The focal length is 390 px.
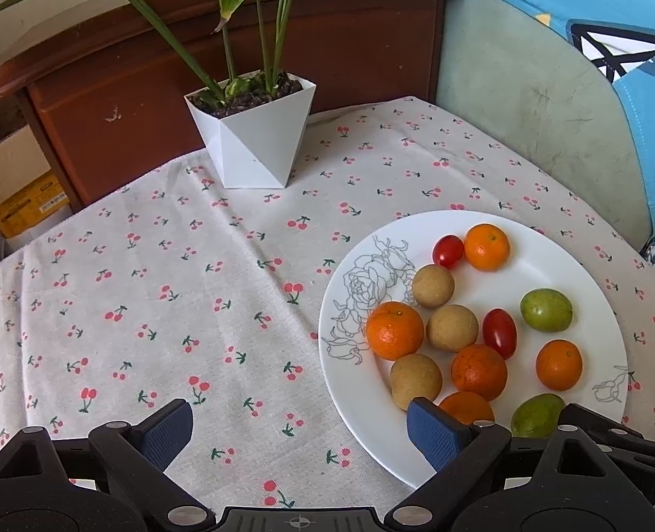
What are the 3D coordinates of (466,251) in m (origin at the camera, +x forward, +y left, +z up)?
(0.247, -0.094, 0.012)

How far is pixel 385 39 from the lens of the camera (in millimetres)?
375

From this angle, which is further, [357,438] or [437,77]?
[437,77]

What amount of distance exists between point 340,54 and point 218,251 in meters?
0.252

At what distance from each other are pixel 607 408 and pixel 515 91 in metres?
0.346

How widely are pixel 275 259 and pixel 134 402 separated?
0.136 meters

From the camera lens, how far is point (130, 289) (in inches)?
10.16

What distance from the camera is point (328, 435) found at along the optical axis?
0.189 m

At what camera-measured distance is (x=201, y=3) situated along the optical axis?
0.806ft

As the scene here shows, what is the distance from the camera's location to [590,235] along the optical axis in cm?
28.0

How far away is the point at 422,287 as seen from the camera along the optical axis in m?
0.222

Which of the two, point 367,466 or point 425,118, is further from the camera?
point 425,118

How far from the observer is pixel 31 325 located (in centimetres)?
23.3

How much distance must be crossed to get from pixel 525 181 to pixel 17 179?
1.855ft

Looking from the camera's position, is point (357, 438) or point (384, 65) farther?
point (384, 65)

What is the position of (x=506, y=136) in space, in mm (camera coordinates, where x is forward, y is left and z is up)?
(412, -216, 161)

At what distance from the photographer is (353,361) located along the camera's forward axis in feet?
0.672

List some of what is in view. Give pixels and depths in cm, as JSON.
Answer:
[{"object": "white potted plant", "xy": [251, 130], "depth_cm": 27.4}, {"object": "wooden headboard", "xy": [248, 54], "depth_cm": 31.6}, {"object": "white plate", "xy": [572, 285], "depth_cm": 23.4}]
